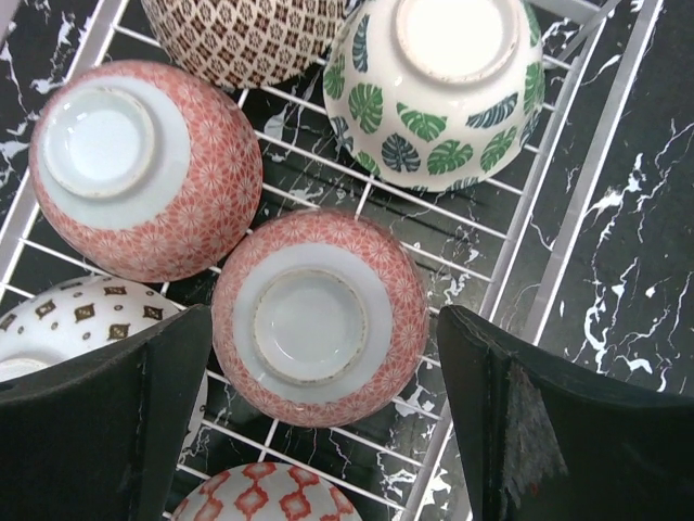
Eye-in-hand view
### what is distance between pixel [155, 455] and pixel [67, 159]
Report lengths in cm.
13.9

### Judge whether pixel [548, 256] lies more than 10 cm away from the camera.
yes

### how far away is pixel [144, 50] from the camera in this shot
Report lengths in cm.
28.6

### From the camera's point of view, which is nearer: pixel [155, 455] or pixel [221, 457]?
pixel [155, 455]

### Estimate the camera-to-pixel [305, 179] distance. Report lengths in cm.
28.0

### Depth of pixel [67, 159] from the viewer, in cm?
17.9

